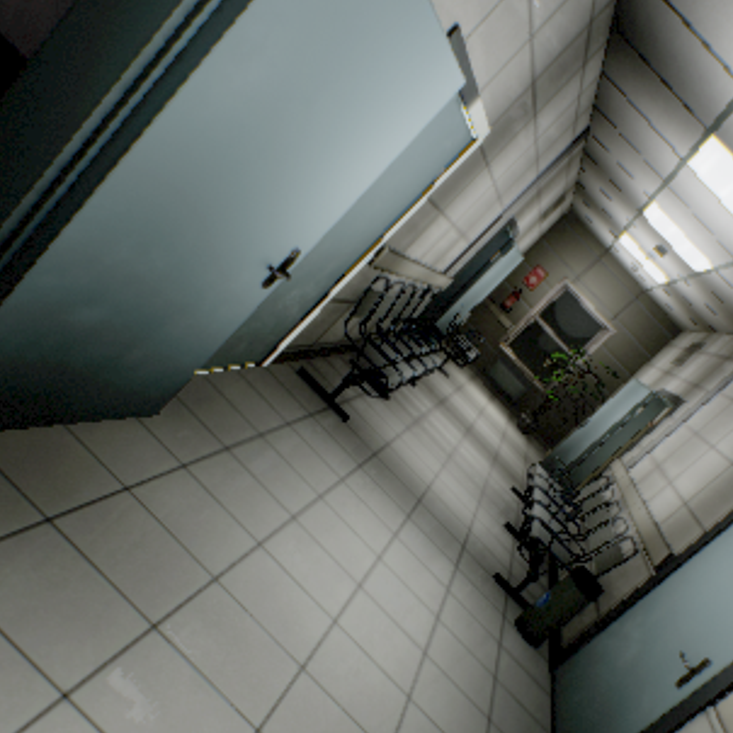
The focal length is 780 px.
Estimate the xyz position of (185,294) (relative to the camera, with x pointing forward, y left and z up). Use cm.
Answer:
(303, 65, 24)

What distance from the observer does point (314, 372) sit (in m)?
6.50

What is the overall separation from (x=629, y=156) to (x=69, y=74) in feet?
21.7

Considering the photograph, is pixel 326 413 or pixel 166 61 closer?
pixel 166 61

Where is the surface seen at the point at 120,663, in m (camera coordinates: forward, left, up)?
(2.37, 0.75, -0.92)

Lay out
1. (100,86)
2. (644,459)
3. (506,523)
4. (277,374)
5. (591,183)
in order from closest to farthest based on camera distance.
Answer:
(100,86) → (277,374) → (506,523) → (644,459) → (591,183)

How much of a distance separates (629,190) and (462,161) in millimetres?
4289

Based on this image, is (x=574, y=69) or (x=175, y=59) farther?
(x=574, y=69)

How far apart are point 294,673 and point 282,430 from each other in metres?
2.13

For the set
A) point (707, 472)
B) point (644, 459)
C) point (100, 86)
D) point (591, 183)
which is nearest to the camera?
point (100, 86)

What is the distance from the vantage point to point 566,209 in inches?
546

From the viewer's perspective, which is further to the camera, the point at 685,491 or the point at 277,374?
the point at 685,491

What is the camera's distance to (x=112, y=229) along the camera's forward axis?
7.84ft

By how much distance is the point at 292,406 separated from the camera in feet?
17.8

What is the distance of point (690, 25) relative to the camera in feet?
14.6

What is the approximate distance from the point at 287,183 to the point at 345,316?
3664 mm

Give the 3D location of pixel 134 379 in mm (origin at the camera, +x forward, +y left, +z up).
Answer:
(3287, 924, -77)

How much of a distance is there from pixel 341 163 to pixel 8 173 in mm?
1268

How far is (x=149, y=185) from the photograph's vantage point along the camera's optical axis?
2.36m

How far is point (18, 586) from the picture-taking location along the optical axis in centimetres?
234

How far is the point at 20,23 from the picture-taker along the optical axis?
303cm

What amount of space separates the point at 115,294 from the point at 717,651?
3.23 m

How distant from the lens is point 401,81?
2.95 metres
